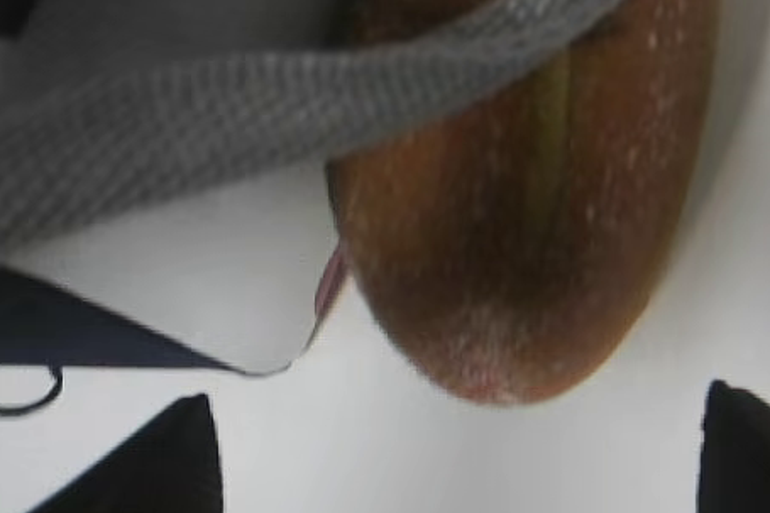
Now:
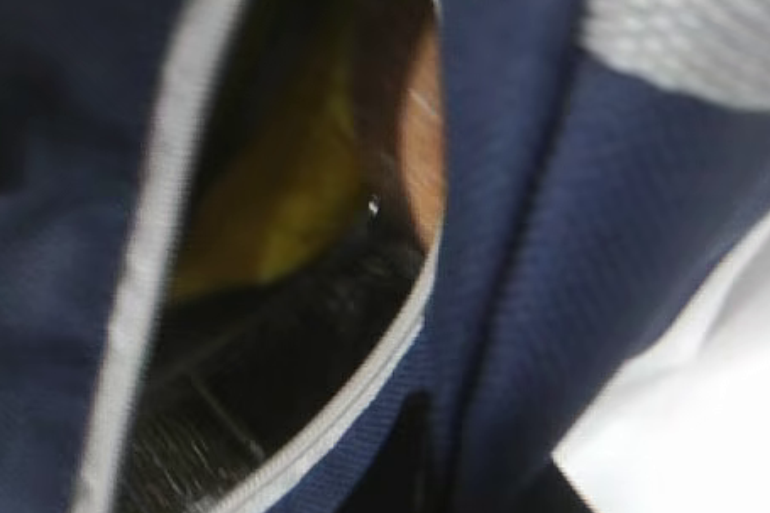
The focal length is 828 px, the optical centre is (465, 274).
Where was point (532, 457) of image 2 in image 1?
on the gripper
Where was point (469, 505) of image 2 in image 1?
on the gripper
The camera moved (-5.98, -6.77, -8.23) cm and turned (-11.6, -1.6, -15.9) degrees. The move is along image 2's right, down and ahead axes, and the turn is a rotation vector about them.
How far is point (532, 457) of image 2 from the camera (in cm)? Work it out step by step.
In image 1: it moves with the camera, so can't triangulate
Depth ~ 9.5 cm
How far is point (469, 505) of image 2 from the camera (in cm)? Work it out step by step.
In image 1: it moves with the camera, so can't triangulate
Depth ~ 9.0 cm
